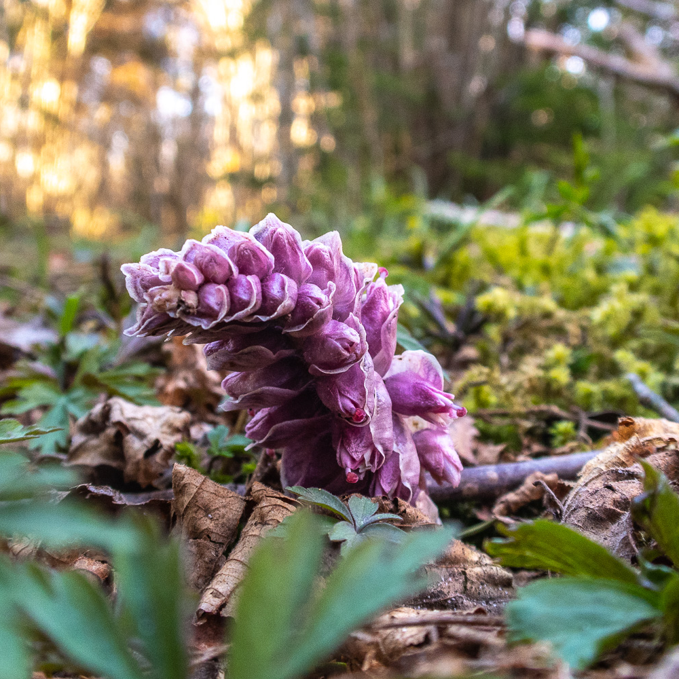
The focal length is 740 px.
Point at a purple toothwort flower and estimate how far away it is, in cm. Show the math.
Position in the image: (305, 355)
Endpoints: (164, 248), (457, 481)
Apparent size = √((457 - 164)² + (481 - 248)²) = 374 px
Real size ≈ 9.6 cm
Distance = focal length · real size / apparent size = 740 · 9.6 / 374 = 19.0 cm
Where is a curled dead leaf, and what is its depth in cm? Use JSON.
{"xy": [626, 476], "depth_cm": 19.5}
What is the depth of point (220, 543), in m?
0.196
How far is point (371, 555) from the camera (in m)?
0.123
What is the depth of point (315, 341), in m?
0.184
